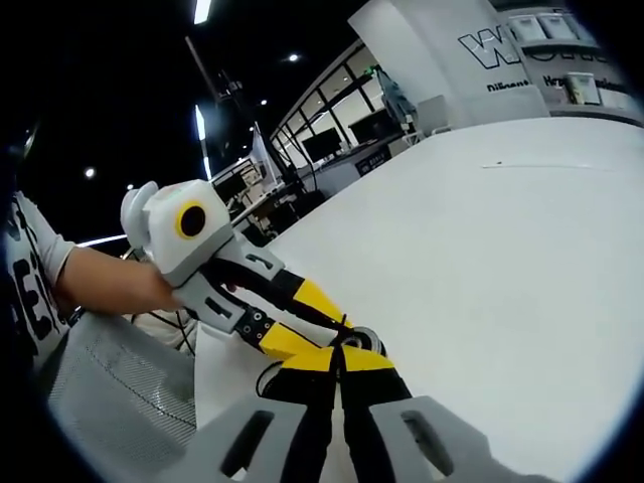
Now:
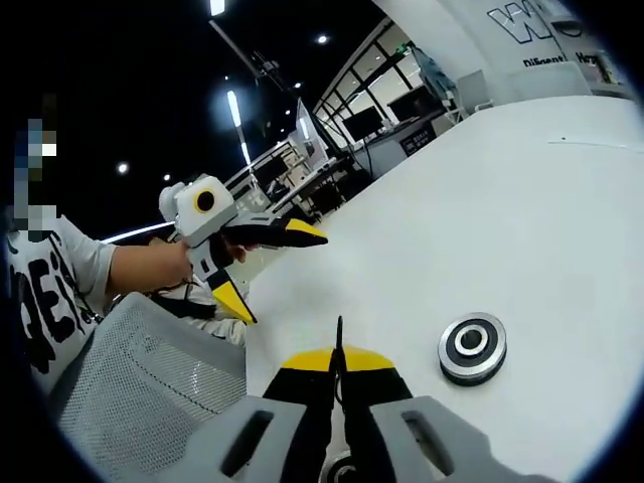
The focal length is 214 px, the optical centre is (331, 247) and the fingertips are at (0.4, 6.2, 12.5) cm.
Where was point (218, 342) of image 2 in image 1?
[176, 354]
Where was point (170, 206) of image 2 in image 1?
[136, 221]
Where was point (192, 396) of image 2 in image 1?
[157, 404]
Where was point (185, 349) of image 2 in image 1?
[148, 359]
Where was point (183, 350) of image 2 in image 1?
[146, 360]
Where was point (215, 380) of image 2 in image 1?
[173, 393]
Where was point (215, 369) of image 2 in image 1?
[174, 381]
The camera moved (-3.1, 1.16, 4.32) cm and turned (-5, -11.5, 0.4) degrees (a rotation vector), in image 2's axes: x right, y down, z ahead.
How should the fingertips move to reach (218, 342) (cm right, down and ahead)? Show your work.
Match in image 1: (176, 354)
Lens distortion: too large to triangulate
Depth by eye ≈ 25.3 cm
Right of the camera ≈ -16.1 cm
Down from the camera ≈ 13.7 cm
Offset = (right, down, depth) − fingertips = (-16.1, 13.7, 25.3) − (0.4, 6.2, 12.5) = (-16.5, 7.5, 12.8) cm
Between the fingers? no
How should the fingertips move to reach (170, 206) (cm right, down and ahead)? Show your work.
Match in image 1: (136, 221)
Lens distortion: too large to triangulate
Depth by eye ≈ 19.5 cm
Right of the camera ≈ -18.9 cm
Down from the camera ≈ -4.7 cm
Offset = (right, down, depth) − fingertips = (-18.9, -4.7, 19.5) − (0.4, 6.2, 12.5) = (-19.3, -10.9, 7.0) cm
Between the fingers? no
